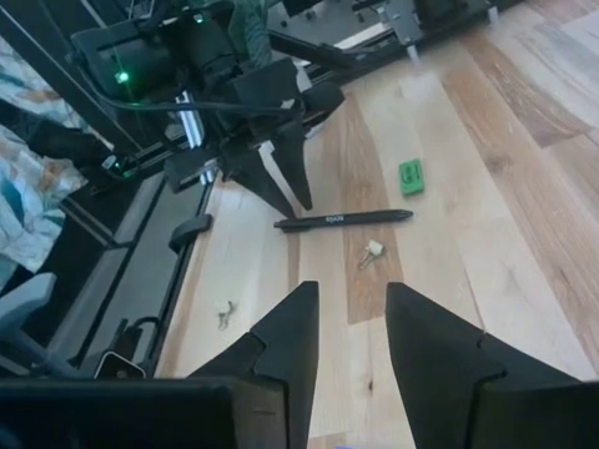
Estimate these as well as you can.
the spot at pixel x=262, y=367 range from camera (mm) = 62
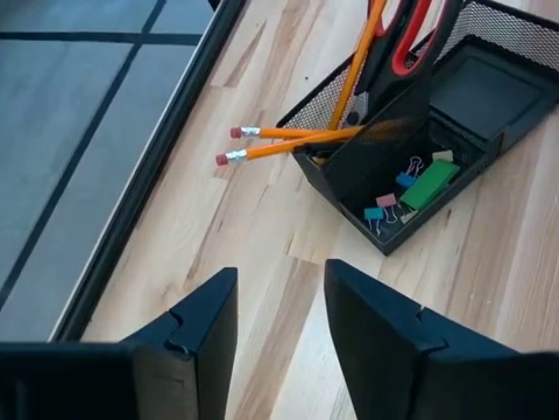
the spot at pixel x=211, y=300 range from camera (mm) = 76
